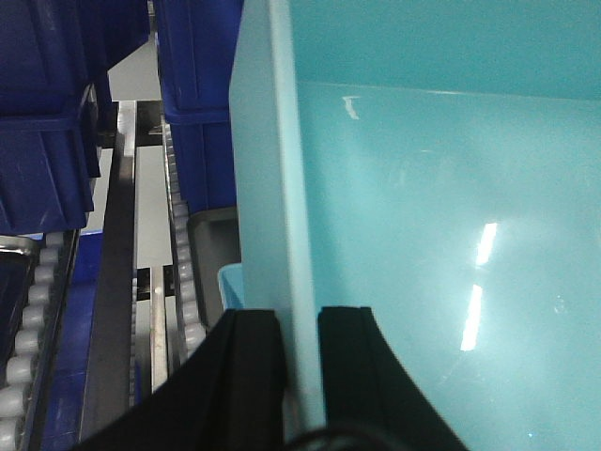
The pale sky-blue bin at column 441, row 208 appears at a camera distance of 23 cm.
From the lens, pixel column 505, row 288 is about 22 cm away.
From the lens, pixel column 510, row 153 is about 24 cm away.
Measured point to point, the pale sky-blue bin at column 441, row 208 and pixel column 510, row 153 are 5 cm apart.
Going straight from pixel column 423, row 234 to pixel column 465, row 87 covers 9 cm.
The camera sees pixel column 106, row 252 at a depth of 61 cm.
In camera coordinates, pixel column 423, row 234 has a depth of 22 cm.
